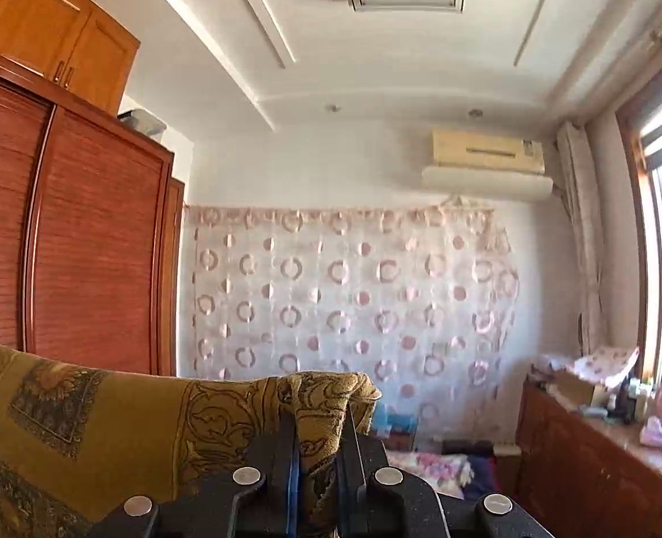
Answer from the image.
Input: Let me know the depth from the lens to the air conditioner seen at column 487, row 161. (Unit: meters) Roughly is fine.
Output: 1.97 meters
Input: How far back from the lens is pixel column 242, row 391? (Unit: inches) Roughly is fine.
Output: 4 inches
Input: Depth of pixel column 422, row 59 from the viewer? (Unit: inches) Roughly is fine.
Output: 64 inches
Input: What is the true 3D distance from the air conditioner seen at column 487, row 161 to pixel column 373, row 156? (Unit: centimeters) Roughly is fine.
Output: 73 centimeters
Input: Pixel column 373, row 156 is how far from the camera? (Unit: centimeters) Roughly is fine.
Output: 227 centimeters
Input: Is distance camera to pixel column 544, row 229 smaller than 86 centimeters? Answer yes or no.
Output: no
